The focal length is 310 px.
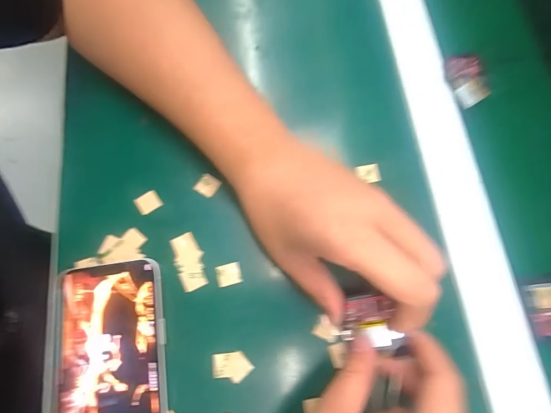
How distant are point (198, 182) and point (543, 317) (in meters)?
0.28

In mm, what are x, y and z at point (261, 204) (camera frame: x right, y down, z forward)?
(-8, -1, 185)

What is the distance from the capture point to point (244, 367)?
21.3 centimetres

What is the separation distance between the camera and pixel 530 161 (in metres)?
0.64

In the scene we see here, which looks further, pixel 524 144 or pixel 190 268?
pixel 524 144

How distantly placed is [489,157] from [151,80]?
73.0 centimetres

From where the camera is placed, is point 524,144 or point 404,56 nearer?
point 524,144

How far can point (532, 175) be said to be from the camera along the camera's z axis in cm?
63.8

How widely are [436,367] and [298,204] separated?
0.378 ft

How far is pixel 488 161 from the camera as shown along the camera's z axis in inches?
27.03

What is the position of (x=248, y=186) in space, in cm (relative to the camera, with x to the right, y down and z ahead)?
(-1.7, -1.2, 18.9)

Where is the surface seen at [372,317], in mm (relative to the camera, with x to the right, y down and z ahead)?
(64, 74, 203)

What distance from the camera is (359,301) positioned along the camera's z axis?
0.675 ft

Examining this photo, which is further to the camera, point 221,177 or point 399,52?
point 399,52

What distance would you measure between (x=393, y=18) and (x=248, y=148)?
112.6cm

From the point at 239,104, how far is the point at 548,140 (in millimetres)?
699

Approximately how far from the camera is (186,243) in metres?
0.24

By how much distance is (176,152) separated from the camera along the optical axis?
258mm

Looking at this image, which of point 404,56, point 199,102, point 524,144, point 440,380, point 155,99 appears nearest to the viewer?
point 440,380

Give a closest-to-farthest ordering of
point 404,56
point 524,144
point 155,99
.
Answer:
1. point 155,99
2. point 524,144
3. point 404,56

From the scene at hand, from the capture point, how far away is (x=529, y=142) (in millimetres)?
635

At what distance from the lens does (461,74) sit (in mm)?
273

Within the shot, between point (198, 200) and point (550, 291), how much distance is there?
0.28 metres
